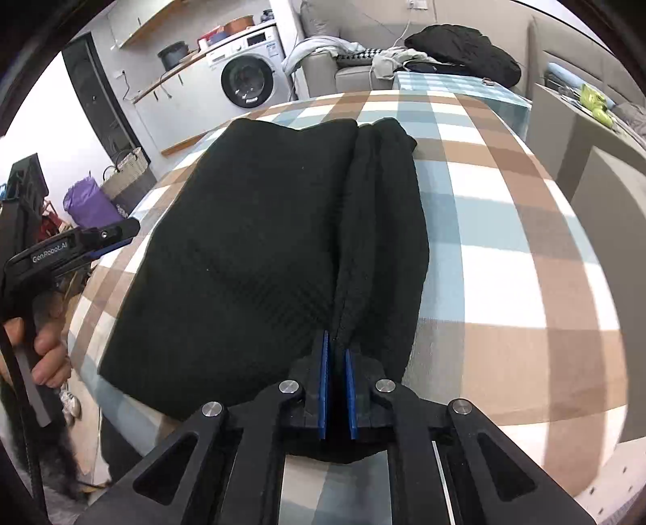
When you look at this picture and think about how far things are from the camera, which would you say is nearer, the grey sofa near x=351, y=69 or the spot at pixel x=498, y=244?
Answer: spot at pixel x=498, y=244
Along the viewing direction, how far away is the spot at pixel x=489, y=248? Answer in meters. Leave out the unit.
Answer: 0.177
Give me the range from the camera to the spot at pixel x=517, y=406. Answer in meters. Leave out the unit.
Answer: 0.107
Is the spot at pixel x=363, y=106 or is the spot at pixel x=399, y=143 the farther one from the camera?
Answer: spot at pixel x=363, y=106
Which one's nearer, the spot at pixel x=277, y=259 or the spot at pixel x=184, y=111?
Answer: spot at pixel x=277, y=259
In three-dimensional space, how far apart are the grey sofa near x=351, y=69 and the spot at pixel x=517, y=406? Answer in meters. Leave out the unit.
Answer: 2.183
